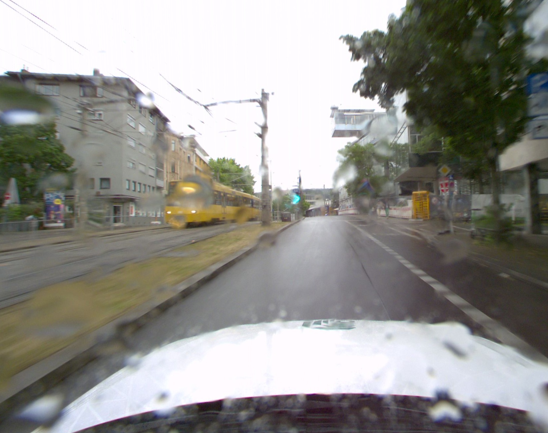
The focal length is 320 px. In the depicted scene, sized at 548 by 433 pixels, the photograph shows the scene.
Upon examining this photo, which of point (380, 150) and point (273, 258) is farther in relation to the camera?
point (380, 150)

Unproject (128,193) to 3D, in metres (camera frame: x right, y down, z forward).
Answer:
(-17.36, -2.93, 42.86)

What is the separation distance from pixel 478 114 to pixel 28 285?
40.7 feet

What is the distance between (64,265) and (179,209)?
15.3m

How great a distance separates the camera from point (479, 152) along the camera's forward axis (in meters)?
9.59

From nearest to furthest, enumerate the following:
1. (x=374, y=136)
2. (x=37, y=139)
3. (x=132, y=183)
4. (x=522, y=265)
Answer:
(x=522, y=265) → (x=37, y=139) → (x=132, y=183) → (x=374, y=136)

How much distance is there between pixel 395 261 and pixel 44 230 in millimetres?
33196

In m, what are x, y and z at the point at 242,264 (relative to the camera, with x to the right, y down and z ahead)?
(-0.71, 1.18, 8.35)

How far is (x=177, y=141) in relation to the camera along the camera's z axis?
6160 cm

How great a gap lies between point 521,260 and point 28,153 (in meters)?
40.9

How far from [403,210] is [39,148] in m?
34.8

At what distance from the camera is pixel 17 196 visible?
32.9 m

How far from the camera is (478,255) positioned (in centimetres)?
793

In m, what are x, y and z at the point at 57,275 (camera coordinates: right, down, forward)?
(-4.62, 1.23, 7.97)

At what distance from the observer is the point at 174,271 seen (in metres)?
7.12

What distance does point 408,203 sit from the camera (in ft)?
87.4

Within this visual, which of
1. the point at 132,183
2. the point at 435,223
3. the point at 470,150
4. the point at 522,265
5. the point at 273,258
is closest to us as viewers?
the point at 522,265

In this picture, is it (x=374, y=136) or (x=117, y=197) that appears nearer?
(x=117, y=197)

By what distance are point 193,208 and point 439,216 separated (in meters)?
18.4

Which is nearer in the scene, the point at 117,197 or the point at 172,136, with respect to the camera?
the point at 117,197

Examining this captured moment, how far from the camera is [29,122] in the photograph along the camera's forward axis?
35.3 m

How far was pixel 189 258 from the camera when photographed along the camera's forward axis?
28.0ft

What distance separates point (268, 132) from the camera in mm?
18300
